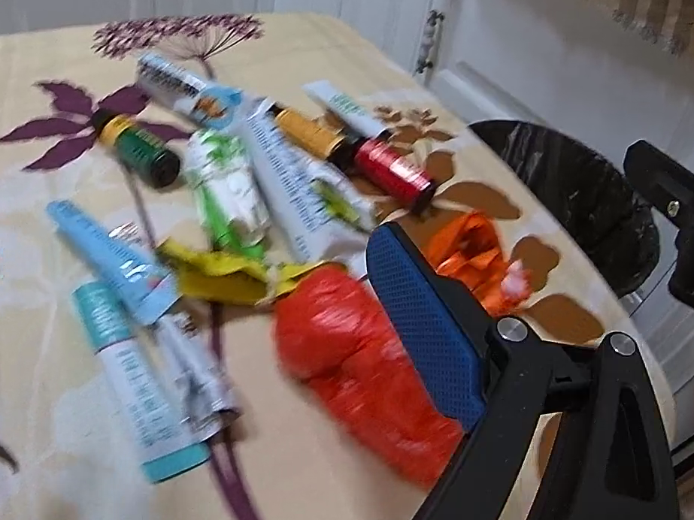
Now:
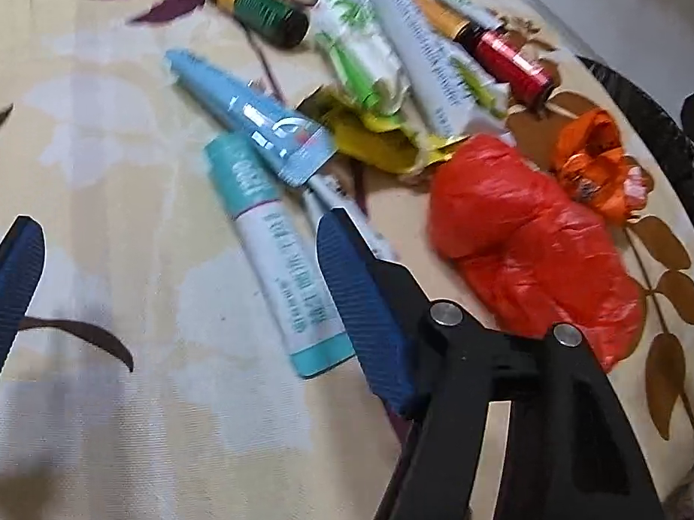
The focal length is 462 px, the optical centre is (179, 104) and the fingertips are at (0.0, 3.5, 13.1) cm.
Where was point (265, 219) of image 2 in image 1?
[117, 356]
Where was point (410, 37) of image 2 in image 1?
[271, 169]
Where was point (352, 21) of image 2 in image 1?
[217, 158]
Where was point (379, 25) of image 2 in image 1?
[246, 159]
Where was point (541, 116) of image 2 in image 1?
[425, 216]
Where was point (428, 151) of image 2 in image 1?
[277, 283]
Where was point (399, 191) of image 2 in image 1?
[255, 318]
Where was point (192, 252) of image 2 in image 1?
[65, 380]
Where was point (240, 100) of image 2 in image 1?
[102, 251]
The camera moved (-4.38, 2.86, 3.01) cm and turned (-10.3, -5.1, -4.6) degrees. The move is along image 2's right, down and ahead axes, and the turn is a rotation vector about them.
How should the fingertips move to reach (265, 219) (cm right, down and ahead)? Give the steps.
Same point in image 1: (117, 356)
Lens distortion: too large to triangulate
Estimated depth ≈ 14.7 cm
Right of the camera ≈ 2.8 cm
Down from the camera ≈ 3.8 cm
From the fingertips = (right, down, depth) - fingertips = (2.8, 3.8, 14.7) - (0.0, 3.5, 13.1) = (2.8, 0.3, 1.6) cm
Between the fingers? maybe
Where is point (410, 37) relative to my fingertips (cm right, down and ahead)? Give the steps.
Same point in image 1: (271, 169)
Lens distortion: too large to triangulate
Estimated depth ≈ 20.0 cm
Right of the camera ≈ 11.1 cm
Down from the camera ≈ -3.2 cm
From the fingertips = (right, down, depth) - fingertips = (11.1, -3.2, 20.0) - (0.0, 3.5, 13.1) = (11.1, -6.7, 6.9) cm
Between the fingers? no
